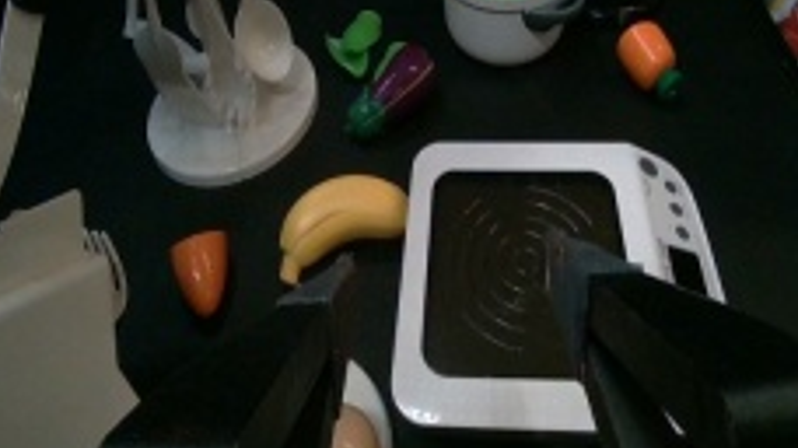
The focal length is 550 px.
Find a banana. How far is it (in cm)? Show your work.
Location: (327, 222)
Edge pixels: (282, 246), (402, 190)
Apparent size = sqrt((402 - 282)^2 + (246 - 190)^2) = 132 px
Physical size ≈ 8.0 cm
Distance = focal length * physical size / apparent size = 550 * 8.0 / 132 = 33.3 cm
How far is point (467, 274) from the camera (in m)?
0.309
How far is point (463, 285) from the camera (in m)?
0.305
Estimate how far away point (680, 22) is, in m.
0.477
